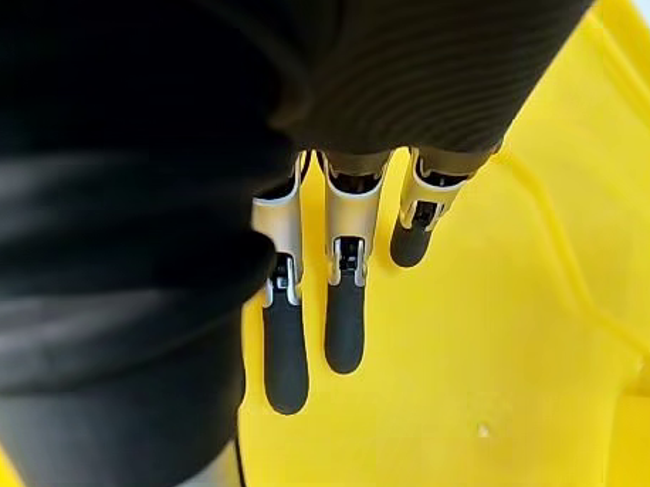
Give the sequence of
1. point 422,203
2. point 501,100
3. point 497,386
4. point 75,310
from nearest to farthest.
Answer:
point 75,310 → point 501,100 → point 422,203 → point 497,386

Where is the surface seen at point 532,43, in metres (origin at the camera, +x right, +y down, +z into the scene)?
(0.031, -0.030, 0.069)

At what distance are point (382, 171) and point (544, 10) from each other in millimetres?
63

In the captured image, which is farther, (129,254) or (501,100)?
(501,100)

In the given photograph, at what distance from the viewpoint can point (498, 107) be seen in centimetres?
8.3

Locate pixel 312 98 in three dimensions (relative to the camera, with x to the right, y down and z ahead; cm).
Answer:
(-0.2, -2.3, 7.2)

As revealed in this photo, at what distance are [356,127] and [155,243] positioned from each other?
4.7cm

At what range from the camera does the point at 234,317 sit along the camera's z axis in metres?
0.059

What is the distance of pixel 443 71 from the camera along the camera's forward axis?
0.072m

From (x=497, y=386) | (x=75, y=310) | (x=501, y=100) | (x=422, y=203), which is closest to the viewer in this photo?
(x=75, y=310)

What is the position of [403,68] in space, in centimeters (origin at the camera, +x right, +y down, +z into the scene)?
(1.2, -2.7, 7.0)

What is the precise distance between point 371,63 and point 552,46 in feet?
0.096

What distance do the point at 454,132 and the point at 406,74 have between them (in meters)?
0.022

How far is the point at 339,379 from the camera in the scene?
0.156 metres

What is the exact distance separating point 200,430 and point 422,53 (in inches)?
2.51

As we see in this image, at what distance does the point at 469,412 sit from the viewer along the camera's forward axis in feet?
0.625

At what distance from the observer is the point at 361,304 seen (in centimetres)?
14.8

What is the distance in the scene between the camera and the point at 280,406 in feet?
0.460

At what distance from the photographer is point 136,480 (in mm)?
54

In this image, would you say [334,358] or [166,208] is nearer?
[166,208]

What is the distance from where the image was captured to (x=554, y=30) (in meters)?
0.068

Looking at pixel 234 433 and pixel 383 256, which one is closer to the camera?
pixel 234 433

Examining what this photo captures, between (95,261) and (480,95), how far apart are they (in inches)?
2.64
